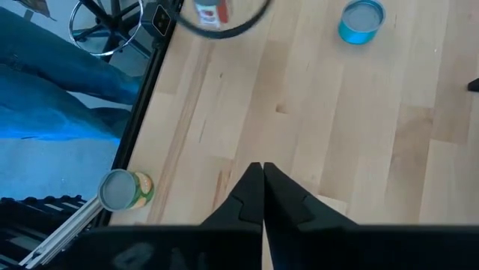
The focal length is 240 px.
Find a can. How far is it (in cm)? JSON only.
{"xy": [363, 17], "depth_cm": 39.4}
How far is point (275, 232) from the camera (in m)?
0.083
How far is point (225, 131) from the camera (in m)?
0.421
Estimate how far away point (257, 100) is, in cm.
42.3
